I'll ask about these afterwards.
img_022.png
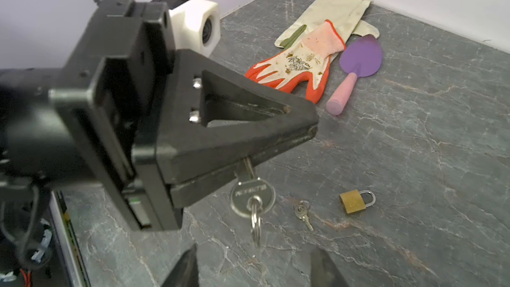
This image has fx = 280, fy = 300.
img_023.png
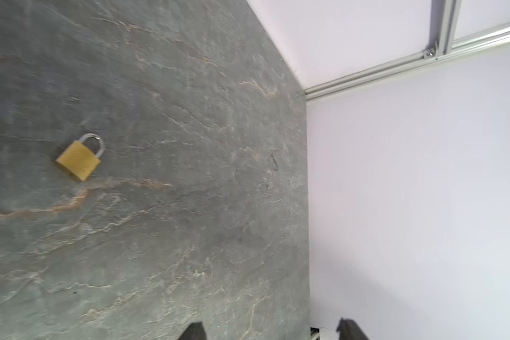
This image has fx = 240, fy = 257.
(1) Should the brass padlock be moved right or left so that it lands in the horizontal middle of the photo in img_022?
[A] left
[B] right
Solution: [A]
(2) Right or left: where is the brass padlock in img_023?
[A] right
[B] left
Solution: [B]
